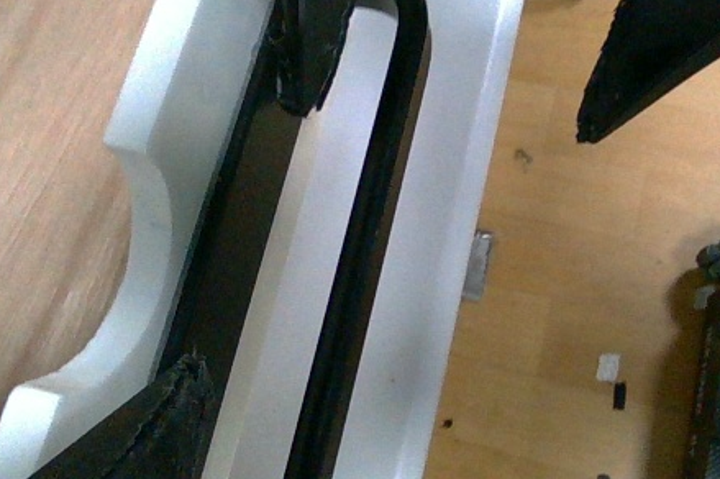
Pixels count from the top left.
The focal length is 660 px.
The forward distance from the fingertips along the tool axis to the handle at column 371, row 251 is 38 mm.
Measured against the claw, the handle at column 371, row 251 lies left.
In the gripper's forward direction, the gap from the tips to the drawer at column 484, row 71 measures 239 mm.
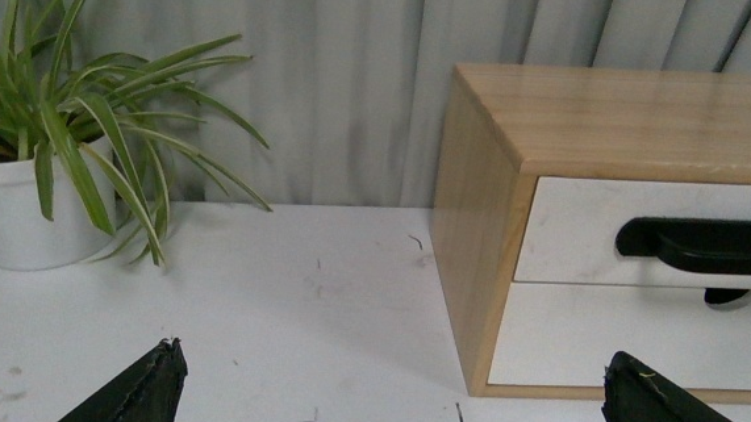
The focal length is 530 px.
The forward distance from the fingertips along the tool axis to the handle at column 693, row 242 is 206 mm.
Measured against the claw, the handle at column 693, row 242 lies right.
